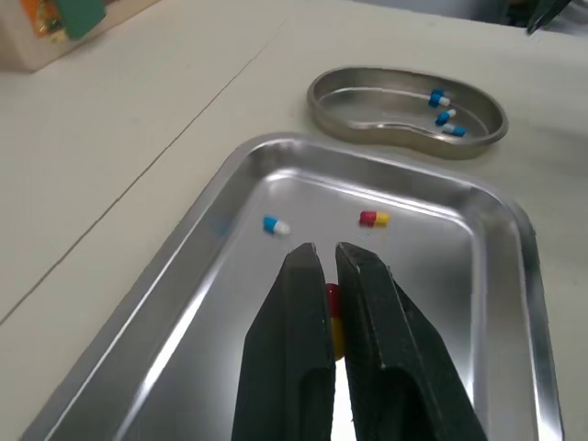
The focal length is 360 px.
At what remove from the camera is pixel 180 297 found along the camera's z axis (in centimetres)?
20.3

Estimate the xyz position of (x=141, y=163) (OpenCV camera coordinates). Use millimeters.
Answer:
(-123, -48, 287)

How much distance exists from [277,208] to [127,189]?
112 mm

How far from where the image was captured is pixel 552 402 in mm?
159

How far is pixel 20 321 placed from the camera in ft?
0.640

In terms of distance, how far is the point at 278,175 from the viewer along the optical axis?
281mm

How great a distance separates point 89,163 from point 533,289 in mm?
317

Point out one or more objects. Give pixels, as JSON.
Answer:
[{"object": "red-yellow capsule", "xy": [334, 322]}]

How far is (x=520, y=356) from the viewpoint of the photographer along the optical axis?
177mm

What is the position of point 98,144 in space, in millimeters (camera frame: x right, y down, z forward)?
(-165, -65, 300)

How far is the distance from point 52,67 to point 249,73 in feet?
0.693

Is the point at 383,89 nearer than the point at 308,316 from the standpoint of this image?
No

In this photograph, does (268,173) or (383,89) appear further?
(383,89)

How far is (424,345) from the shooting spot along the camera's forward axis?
0.212 feet

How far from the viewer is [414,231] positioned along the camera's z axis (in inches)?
9.94

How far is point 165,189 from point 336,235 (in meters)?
0.130

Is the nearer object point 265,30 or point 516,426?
point 516,426

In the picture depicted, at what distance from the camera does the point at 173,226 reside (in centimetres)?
24.4
